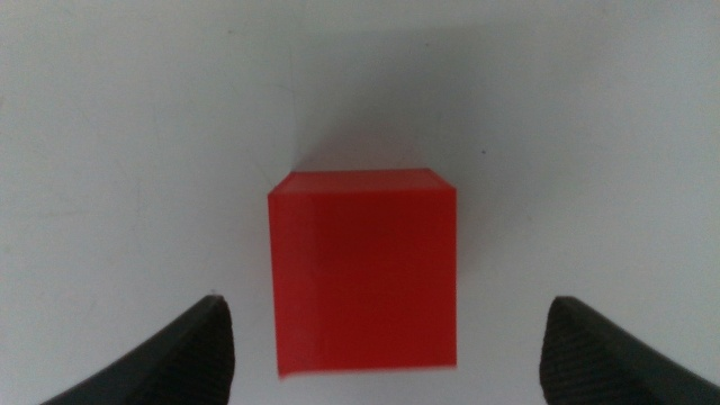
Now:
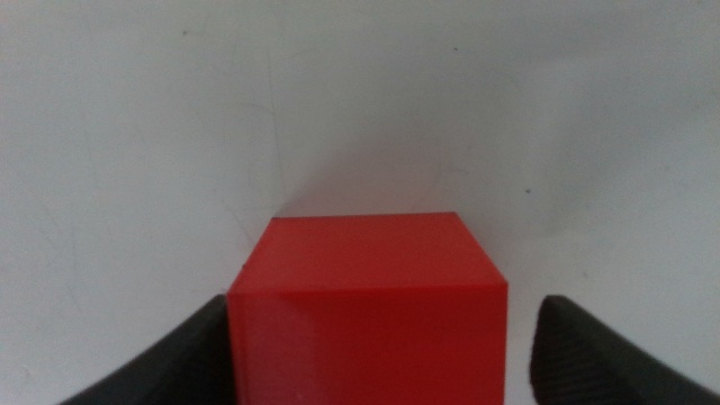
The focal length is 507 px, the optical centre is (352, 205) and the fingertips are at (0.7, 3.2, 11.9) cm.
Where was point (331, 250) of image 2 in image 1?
[334, 183]
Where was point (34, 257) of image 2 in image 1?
[107, 202]
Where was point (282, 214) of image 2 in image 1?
[298, 169]
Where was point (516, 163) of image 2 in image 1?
[474, 131]
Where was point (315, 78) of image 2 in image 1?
[324, 65]
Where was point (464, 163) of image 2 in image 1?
[435, 131]
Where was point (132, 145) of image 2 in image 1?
[187, 115]
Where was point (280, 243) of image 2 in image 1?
[298, 181]
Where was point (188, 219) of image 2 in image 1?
[226, 172]
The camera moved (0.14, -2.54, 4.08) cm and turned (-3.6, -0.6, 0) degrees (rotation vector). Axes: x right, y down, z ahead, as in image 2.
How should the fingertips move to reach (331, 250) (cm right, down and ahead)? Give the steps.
In image 1: (334, 183)
Lens distortion: small
With the camera's turn undone = (334, 183) rotated by (3.6, 0.6, 0) degrees = (339, 151)
Disparity in y = 151 - 250 = -99 px
Pixels from centre = 151 - 205 = -54 px
Depth = (focal length * move down - pixels from centre * move ahead) / disparity = (507 * (-2.54) - (-54) * 4.08) / (-99) = (-1287.78 - (-220.32)) / (-99) = -1067.46 / (-99) = 10.8 cm
Right of the camera = (x - centre x) * depth / focal length = (331 - 352) * 10.8 / 507 = -0.4 cm
Down from the camera = (y - centre y) * depth / focal length = (250 - 205) * 10.8 / 507 = 1.0 cm
From the fingertips = (right, down, depth) - fingertips = (-0.4, 1.0, 10.8) - (0.7, 3.2, 11.9) = (-1.1, -2.2, -1.1) cm
Would closing now pinch that exact spot? no
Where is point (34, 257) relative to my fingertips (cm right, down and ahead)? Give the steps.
In image 1: (107, 202)
Lens distortion: small
With the camera's turn undone = (107, 202) rotated by (3.6, 0.6, 0) degrees = (113, 170)
Disparity in y = 170 - 257 = -87 px
Pixels from centre = 170 - 205 = -35 px
Depth = (focal length * move down - pixels from centre * move ahead) / disparity = (507 * (-2.54) - (-35) * 4.08) / (-87) = (-1287.78 - (-142.8)) / (-87) = -1144.98 / (-87) = 13.2 cm
Right of the camera = (x - centre x) * depth / focal length = (34 - 352) * 13.2 / 507 = -8.3 cm
Down from the camera = (y - centre y) * depth / focal length = (257 - 205) * 13.2 / 507 = 1.4 cm
From the fingertips = (right, down, depth) - fingertips = (-8.3, 1.4, 13.2) - (0.7, 3.2, 11.9) = (-9.0, -1.8, 1.3) cm
Would closing now pinch that exact spot? no
